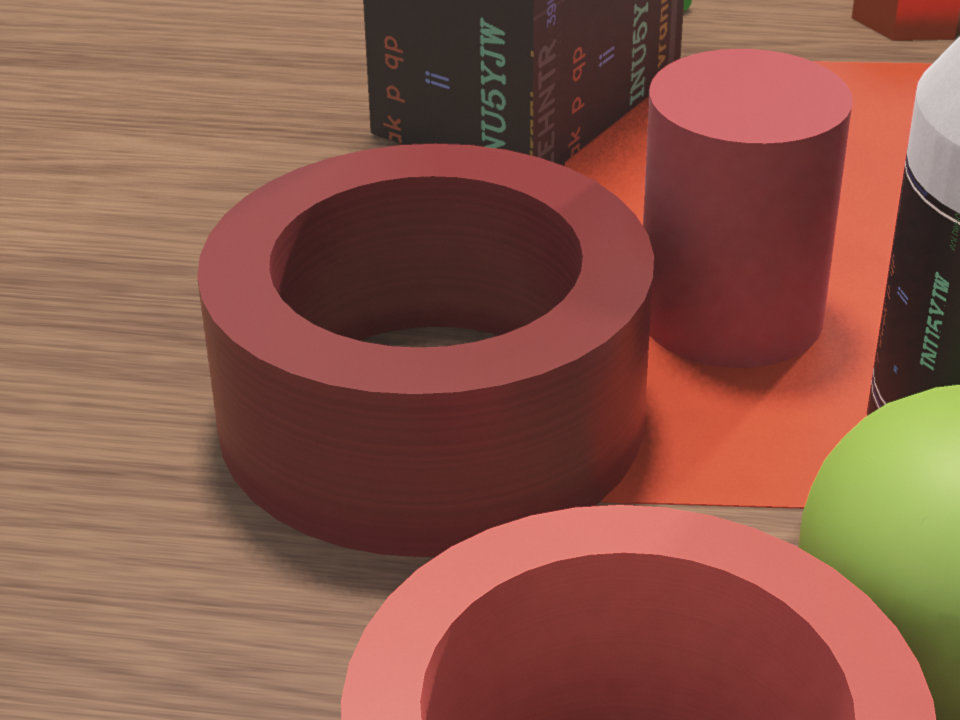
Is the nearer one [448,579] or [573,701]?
[448,579]

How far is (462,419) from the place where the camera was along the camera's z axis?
0.378m

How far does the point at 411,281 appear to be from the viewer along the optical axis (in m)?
0.467

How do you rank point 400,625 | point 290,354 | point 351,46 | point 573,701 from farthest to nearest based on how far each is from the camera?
point 351,46 > point 290,354 > point 573,701 > point 400,625

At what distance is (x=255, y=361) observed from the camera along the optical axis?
0.386m

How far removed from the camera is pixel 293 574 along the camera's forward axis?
0.398 metres

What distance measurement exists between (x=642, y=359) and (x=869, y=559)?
0.098 m

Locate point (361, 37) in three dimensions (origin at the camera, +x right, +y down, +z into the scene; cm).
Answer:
(-4.3, -11.7, 62.5)

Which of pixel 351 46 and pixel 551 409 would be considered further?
pixel 351 46

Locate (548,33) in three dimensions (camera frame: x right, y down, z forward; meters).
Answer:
(0.020, -0.097, 0.511)

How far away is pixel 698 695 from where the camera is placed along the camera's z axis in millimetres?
351

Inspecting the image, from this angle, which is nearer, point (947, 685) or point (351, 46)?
point (947, 685)

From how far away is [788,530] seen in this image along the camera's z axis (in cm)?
40.9

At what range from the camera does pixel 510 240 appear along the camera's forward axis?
45.2 cm

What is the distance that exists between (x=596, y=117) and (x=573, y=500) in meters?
0.186

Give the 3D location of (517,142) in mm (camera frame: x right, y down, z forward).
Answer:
(12, -67, 529)

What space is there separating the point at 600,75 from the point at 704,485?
0.176 m

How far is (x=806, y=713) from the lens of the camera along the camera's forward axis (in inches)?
12.89

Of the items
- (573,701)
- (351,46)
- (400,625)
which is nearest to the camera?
(400,625)

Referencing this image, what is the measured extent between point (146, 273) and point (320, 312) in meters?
0.072

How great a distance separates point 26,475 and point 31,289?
0.277 feet

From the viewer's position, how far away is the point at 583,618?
34.2cm

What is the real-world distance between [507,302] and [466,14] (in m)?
0.102
